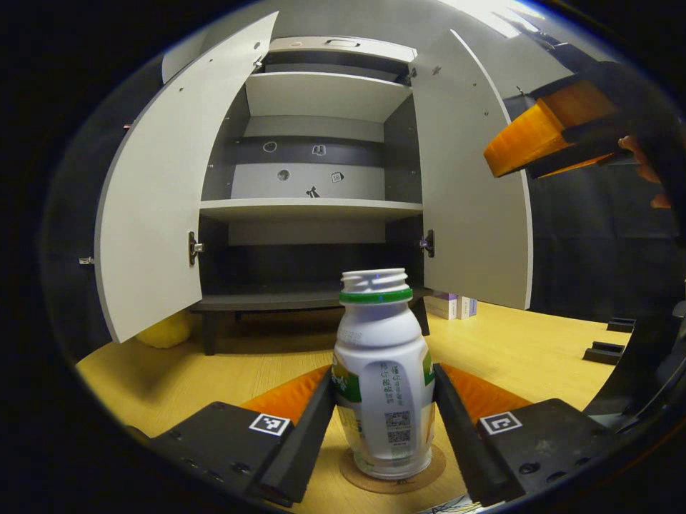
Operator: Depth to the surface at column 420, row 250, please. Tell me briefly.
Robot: About 20 inches from the camera.
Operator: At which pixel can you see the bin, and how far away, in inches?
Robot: I'd need a view that shows the bin, and this one doesn't.
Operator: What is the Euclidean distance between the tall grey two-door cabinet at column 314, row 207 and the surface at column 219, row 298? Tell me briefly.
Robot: It's about 11 inches.
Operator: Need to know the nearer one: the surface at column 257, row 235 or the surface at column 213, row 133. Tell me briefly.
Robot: Closer: the surface at column 213, row 133
